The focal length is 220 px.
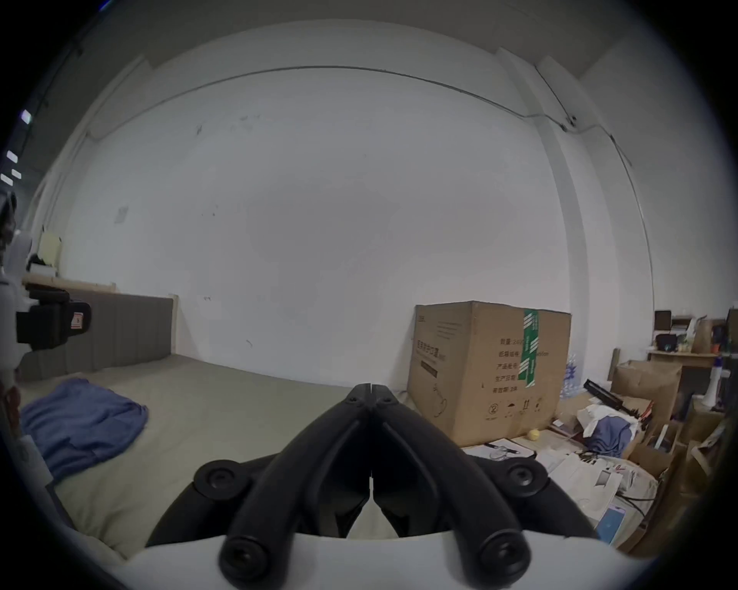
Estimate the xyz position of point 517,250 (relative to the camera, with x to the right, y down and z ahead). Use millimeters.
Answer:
(1084, -330, 1341)

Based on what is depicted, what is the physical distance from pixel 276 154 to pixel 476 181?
1.444 meters

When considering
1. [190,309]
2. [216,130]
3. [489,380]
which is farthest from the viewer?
[216,130]

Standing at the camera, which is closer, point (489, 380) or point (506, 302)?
point (489, 380)

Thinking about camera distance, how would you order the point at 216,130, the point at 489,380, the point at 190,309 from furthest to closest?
the point at 216,130 → the point at 190,309 → the point at 489,380

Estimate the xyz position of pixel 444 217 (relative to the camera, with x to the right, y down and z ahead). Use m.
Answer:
(0.484, -0.503, 1.295)

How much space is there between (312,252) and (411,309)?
2.141ft

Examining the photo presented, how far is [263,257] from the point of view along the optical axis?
116.7 centimetres

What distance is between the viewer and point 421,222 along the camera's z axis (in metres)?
1.277

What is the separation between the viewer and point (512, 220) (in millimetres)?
1357

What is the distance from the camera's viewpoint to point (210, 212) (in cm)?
114.4

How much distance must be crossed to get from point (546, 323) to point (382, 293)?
2.753 ft

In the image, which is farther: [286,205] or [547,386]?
[286,205]

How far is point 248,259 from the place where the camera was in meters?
1.156

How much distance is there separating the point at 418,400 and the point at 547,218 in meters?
1.842

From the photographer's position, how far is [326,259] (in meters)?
1.206

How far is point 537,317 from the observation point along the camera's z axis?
2.075 feet

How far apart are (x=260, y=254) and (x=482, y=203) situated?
150.6cm

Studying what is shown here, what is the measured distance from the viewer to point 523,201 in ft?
4.567

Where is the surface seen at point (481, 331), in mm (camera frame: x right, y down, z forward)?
(349, 111, 613)

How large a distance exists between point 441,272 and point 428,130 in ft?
3.792

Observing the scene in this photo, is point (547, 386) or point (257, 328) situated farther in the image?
point (257, 328)

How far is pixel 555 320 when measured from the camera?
0.638 meters
